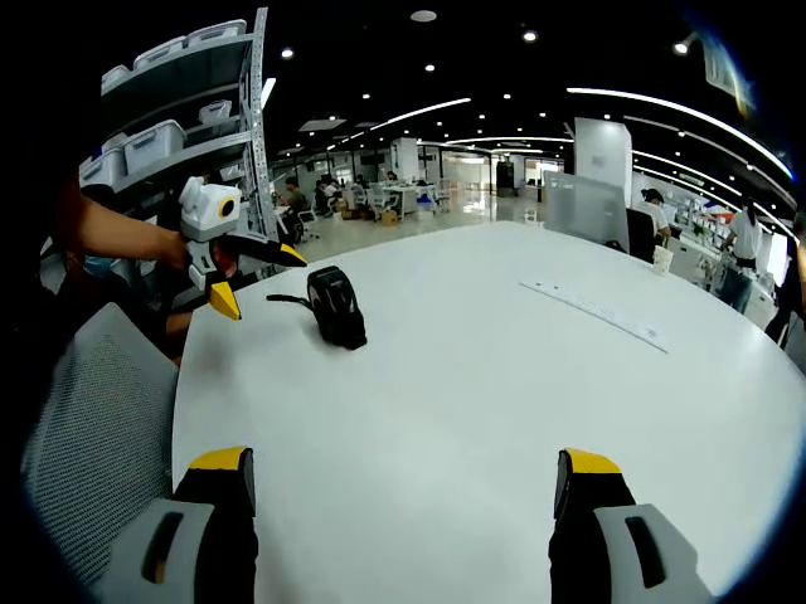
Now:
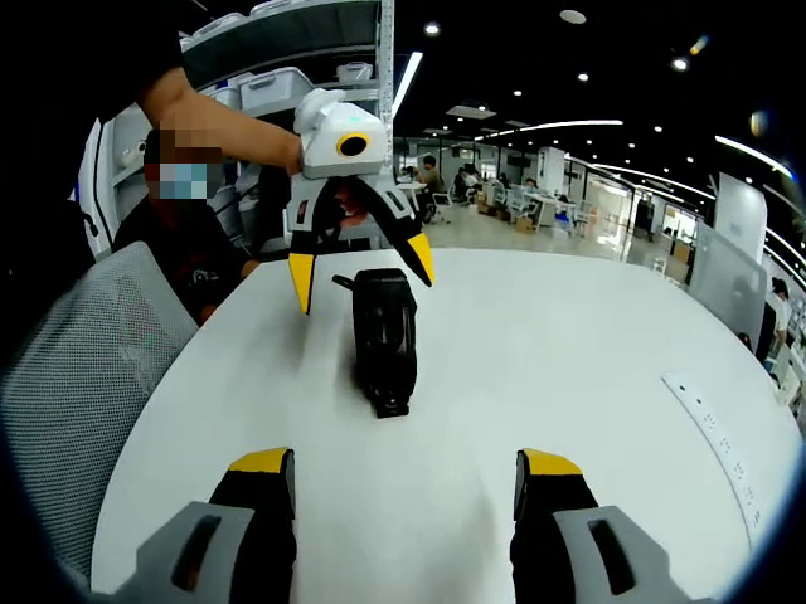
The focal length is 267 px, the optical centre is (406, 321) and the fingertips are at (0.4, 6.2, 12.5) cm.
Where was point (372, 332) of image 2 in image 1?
[327, 306]
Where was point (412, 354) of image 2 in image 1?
[358, 306]
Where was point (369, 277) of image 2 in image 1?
[316, 275]
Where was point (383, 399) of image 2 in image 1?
[350, 338]
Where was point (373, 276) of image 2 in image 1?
[318, 273]
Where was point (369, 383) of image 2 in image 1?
[339, 333]
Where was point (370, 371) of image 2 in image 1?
[338, 324]
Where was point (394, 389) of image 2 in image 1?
[354, 330]
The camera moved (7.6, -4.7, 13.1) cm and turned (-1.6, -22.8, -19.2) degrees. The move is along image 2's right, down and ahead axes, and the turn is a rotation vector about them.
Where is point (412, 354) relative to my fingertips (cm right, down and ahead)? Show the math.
Same point in image 1: (358, 306)
Lens distortion: small
Without the rotation = (358, 306) rotated by (1.6, 22.8, 19.2) degrees = (473, 301)
Shift in x = 473 - 412 = 61 px
Pixels from centre = 473 - 406 = 67 px
Depth = (focal length * move right - pixels from centre * move ahead) / shift = (267 * 7.6 - 67 * 13.1) / 61 = (2029.2 - 877.7) / 61 = 1151.5 / 61 = 18.9 cm
Right of the camera = (x - centre x) * depth / focal length = (412 - 406) * 18.9 / 267 = 0.4 cm
Down from the camera = (y - centre y) * depth / focal length = (354 - 321) * 18.9 / 267 = 2.3 cm
From the fingertips = (right, down, depth) - fingertips = (0.4, 2.3, 18.9) - (0.4, 6.2, 12.5) = (0.0, -3.9, 6.4) cm
Between the fingers? no
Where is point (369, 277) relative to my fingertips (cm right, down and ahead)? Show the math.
Same point in image 1: (316, 275)
Lens distortion: small
Without the rotation = (316, 275) rotated by (1.6, 22.8, 19.2) degrees = (444, 261)
Shift in x = 444 - 369 = 75 px
Pixels from centre = 444 - 406 = 38 px
Depth = (focal length * move right - pixels from centre * move ahead) / shift = (267 * 7.6 - 38 * 13.1) / 75 = (2029.2 - 497.8) / 75 = 1531.4 / 75 = 20.4 cm
Right of the camera = (x - centre x) * depth / focal length = (369 - 406) * 20.4 / 267 = -2.8 cm
Down from the camera = (y - centre y) * depth / focal length = (277 - 321) * 20.4 / 267 = -3.4 cm
From the fingertips = (right, down, depth) - fingertips = (-2.8, -3.4, 20.4) - (0.4, 6.2, 12.5) = (-3.2, -9.6, 7.9) cm
Between the fingers? no
